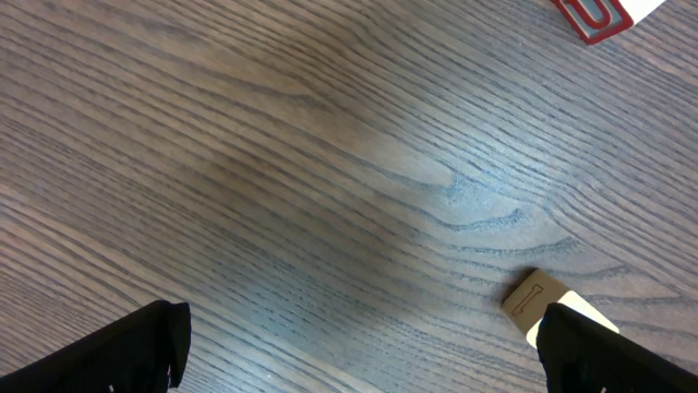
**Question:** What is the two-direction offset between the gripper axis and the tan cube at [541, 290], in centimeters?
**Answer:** It's 9.0 cm right and 3.9 cm down in the gripper's frame.

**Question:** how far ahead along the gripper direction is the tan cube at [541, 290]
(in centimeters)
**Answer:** Around 5.8 cm forward.

